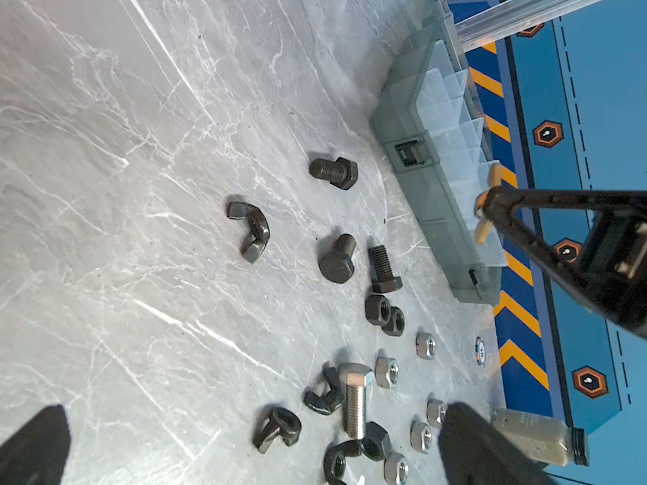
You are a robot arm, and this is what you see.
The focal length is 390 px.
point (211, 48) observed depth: 23.9 cm
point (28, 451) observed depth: 7.2 cm
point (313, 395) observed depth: 29.4 cm
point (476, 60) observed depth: 81.7 cm
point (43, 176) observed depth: 15.2 cm
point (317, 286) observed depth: 31.6 cm
